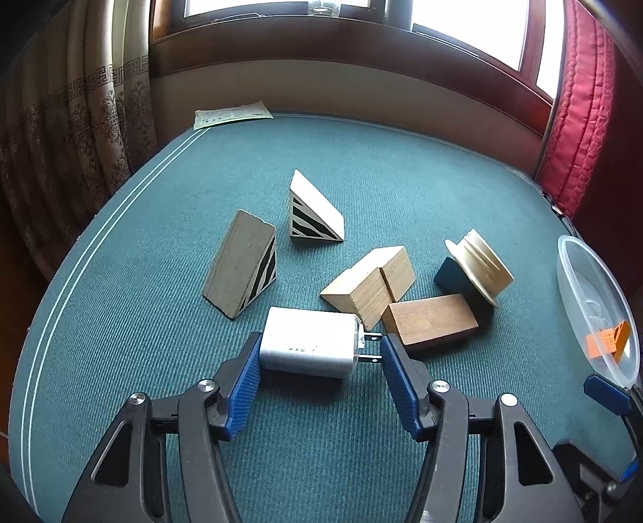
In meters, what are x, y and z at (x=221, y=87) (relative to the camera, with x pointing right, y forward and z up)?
(-0.227, 0.409, 0.420)

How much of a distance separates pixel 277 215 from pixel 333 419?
156mm

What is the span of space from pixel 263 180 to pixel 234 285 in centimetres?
14.3

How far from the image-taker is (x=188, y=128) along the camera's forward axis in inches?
18.62

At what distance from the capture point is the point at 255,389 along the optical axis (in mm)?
97

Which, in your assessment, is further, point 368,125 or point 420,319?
point 368,125

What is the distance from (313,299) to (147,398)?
108mm

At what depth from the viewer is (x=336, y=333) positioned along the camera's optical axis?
0.361ft

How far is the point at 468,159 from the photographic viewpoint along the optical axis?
1.246ft

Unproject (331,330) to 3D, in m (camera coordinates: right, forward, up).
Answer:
(0.004, 0.111, -0.026)

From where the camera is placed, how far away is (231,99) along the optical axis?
17.03 inches

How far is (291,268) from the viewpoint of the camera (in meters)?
0.164

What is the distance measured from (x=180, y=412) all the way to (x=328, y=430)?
72mm

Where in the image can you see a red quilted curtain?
[582, 105]

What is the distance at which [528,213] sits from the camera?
285 millimetres

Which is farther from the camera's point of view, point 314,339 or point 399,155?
point 399,155

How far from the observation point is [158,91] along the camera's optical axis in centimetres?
38.9

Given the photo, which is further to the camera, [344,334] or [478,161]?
[478,161]
